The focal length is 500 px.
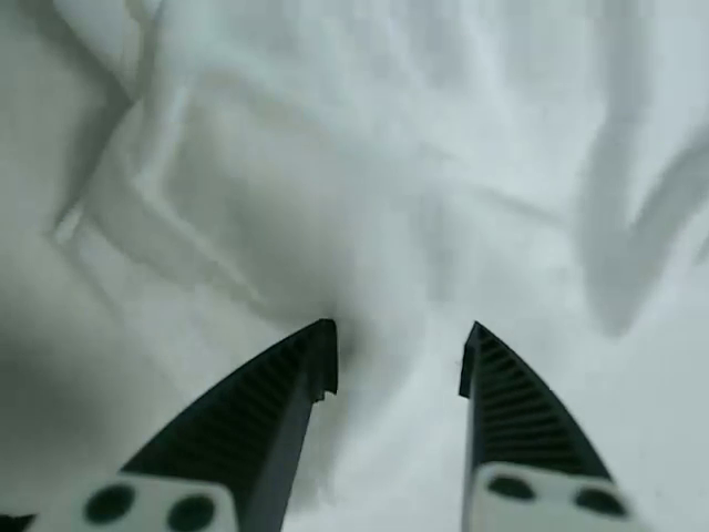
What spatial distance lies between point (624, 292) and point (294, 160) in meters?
0.11

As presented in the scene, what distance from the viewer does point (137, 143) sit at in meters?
0.13

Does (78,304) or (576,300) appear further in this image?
(576,300)

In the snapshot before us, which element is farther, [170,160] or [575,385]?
[575,385]

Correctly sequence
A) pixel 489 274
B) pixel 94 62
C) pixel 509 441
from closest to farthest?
pixel 509 441 < pixel 94 62 < pixel 489 274

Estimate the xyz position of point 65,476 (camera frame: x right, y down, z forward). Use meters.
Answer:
(-0.082, 0.058, 0.137)

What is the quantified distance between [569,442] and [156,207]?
0.11 meters

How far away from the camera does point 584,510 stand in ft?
0.24

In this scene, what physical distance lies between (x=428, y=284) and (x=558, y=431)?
0.06 metres

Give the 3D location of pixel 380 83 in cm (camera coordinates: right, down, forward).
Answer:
(0.4, -4.9, 13.5)

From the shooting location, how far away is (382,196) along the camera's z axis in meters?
0.14

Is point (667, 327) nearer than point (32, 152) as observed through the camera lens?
No

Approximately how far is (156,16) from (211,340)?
0.276ft

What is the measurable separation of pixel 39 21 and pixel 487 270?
0.13 meters

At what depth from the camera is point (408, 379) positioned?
0.15 metres

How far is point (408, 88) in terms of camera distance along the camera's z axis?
0.14 m

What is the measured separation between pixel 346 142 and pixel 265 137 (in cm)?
2.2

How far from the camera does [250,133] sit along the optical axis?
0.430 feet

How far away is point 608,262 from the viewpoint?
0.518 ft

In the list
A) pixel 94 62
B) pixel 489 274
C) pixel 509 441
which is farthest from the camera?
pixel 489 274

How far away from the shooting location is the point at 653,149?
154mm

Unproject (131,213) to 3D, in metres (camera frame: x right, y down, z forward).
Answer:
(-0.061, -0.014, 0.129)

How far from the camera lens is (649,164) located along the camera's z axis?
154 millimetres
